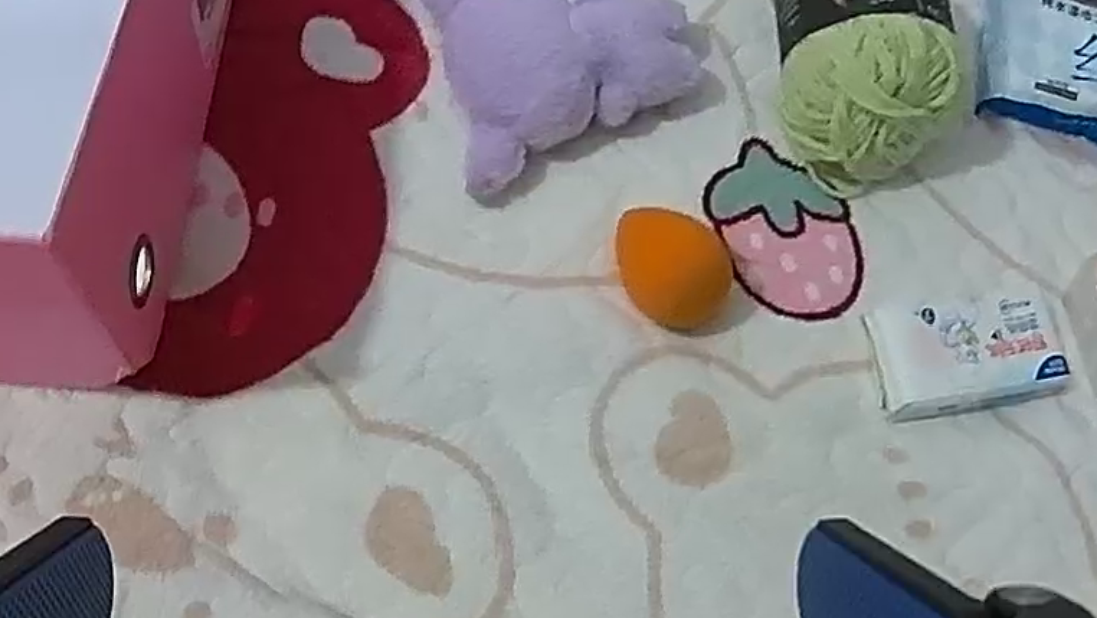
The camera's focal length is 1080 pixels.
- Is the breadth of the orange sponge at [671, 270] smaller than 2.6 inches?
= yep
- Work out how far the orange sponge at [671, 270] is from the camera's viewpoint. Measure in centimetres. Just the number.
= 38.2
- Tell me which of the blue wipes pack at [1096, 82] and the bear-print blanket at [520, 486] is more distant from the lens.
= blue wipes pack
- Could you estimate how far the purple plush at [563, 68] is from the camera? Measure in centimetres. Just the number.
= 41.8
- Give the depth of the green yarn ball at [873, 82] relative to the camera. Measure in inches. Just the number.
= 15.1
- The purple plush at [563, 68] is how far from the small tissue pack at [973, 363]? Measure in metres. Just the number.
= 0.197
